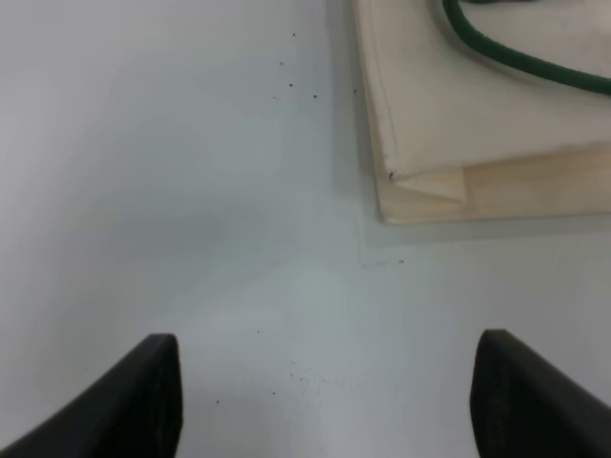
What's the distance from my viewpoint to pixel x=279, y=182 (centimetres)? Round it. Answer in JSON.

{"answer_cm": 43}

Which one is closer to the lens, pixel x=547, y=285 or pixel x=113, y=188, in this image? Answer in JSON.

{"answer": "pixel x=547, y=285"}

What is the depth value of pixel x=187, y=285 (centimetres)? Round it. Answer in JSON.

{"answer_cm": 39}

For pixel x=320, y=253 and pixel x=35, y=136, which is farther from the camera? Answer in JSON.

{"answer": "pixel x=35, y=136"}

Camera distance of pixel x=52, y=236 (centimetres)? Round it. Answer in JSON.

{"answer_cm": 41}

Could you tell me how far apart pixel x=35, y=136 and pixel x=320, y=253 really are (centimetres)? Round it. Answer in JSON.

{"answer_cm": 25}

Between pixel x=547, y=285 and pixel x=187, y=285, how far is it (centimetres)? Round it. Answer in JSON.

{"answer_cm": 23}

